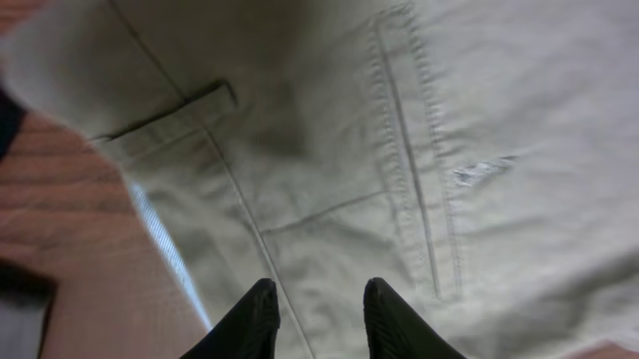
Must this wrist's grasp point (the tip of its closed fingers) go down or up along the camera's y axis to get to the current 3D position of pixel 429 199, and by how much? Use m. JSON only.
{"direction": "up", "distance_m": 0.024}

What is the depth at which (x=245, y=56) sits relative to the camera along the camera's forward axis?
0.494 ft

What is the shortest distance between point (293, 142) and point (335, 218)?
0.146ft

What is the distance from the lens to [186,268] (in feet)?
0.54

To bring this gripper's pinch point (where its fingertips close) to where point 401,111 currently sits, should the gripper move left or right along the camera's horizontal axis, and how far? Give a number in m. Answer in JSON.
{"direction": "right", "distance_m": 0.039}

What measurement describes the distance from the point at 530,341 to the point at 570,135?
11.4cm

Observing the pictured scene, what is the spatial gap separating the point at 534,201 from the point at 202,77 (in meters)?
0.18

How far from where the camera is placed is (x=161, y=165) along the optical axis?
0.507 ft

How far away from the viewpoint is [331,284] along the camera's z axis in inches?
6.74

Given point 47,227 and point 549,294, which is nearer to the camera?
point 47,227

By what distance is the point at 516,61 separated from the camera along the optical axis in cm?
15.9

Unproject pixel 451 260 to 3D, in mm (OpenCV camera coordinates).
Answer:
(69, 43, 173)

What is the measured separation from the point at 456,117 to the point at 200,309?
0.17 meters

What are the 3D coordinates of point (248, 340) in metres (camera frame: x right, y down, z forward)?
(-0.015, 0.031, 0.063)

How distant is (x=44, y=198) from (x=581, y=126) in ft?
0.87

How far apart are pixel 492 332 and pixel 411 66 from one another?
152 mm

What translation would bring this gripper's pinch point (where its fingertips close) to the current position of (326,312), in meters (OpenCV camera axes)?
(0.003, 0.037, 0.078)

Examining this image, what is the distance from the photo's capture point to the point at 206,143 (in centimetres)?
15.5

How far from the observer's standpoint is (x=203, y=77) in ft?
0.50

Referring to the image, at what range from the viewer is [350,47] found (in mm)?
151

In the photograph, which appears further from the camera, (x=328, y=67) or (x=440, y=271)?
(x=440, y=271)

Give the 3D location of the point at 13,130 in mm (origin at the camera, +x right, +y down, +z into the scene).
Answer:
(-134, -22, 139)

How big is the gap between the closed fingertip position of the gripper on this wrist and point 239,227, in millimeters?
79

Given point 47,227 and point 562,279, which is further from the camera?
point 562,279

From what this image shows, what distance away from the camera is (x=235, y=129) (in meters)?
0.16
